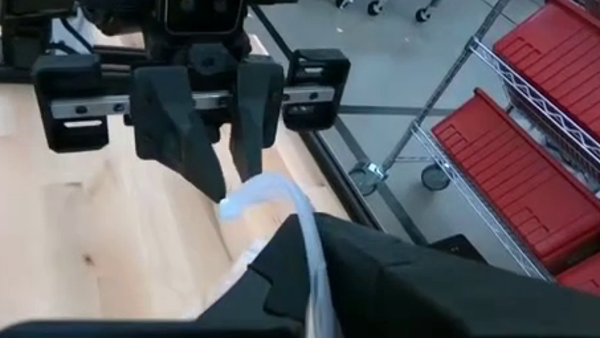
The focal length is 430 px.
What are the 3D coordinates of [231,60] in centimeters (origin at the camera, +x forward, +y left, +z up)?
(25.7, 4.2, 6.6)

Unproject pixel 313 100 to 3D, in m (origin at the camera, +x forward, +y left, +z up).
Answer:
(0.289, -0.008, 0.046)

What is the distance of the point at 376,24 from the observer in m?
3.264

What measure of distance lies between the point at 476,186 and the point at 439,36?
253.6 cm

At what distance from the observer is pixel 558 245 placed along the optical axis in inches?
46.93

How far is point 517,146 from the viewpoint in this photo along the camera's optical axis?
1323 mm

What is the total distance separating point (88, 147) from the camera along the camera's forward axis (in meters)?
0.252

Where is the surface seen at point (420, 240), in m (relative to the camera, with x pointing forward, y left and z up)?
(1.694, -0.456, -0.273)

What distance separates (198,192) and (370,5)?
3203 mm

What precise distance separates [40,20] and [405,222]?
4.935 feet

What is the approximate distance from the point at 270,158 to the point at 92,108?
37.4cm

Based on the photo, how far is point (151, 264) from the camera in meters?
0.413

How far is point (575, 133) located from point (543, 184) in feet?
0.697

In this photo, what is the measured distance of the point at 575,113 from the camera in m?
1.107

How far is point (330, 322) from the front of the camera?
7.7 cm

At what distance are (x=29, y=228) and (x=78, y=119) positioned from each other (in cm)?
22.1

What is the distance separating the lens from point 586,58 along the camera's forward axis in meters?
1.138

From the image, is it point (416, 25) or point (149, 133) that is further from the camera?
point (416, 25)

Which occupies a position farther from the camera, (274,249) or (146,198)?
(146,198)

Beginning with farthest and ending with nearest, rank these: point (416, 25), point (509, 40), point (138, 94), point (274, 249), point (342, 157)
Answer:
point (416, 25), point (342, 157), point (509, 40), point (138, 94), point (274, 249)

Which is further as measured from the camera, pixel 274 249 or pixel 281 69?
pixel 281 69

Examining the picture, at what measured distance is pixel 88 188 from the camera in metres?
0.443

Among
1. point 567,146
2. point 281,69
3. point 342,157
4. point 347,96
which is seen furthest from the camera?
point 347,96
